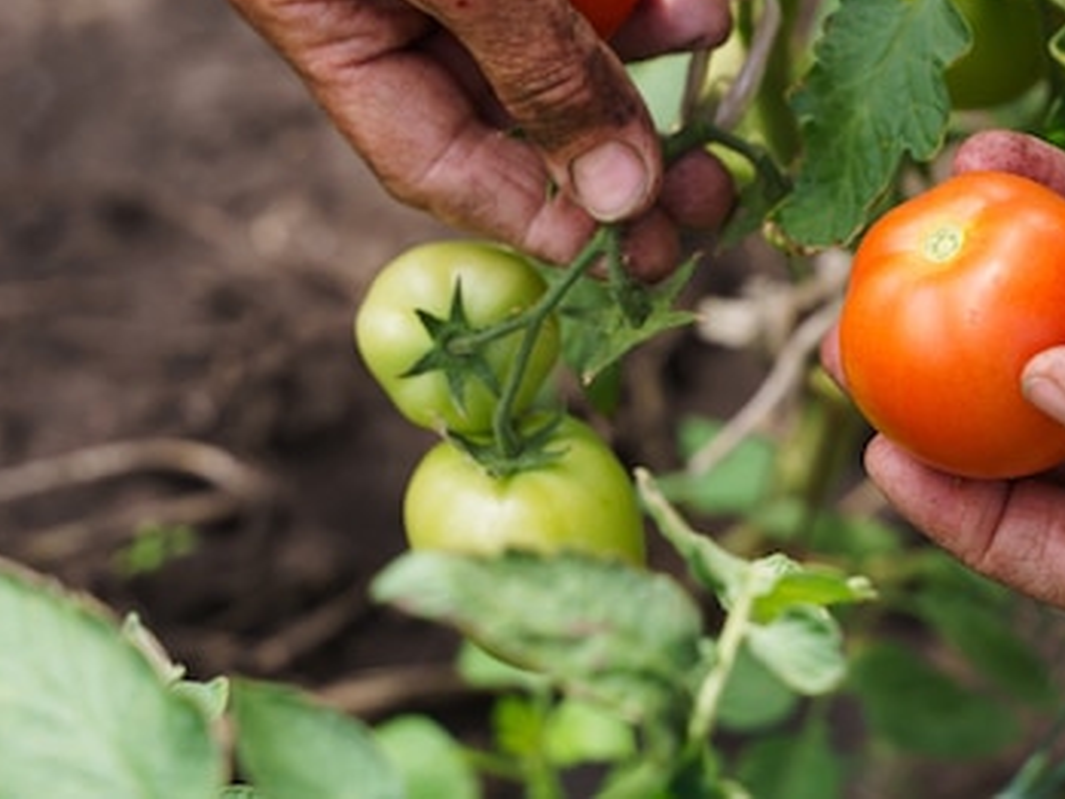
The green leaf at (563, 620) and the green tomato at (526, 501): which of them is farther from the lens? The green tomato, it's more distant.
